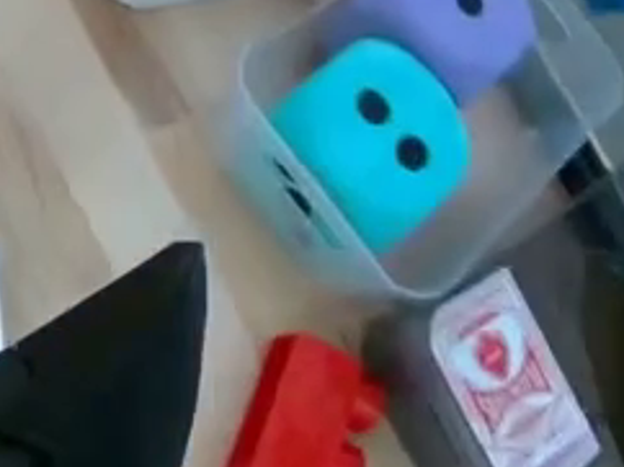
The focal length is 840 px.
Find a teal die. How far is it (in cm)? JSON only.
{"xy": [370, 135], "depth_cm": 37.0}
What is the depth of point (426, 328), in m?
0.39
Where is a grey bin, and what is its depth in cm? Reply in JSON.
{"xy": [460, 442], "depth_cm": 39.1}
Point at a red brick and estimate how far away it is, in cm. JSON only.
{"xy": [295, 442], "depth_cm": 37.0}
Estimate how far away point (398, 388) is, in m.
0.41
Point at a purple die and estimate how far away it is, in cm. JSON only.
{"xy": [460, 6], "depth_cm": 42.7}
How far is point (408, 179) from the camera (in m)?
0.37
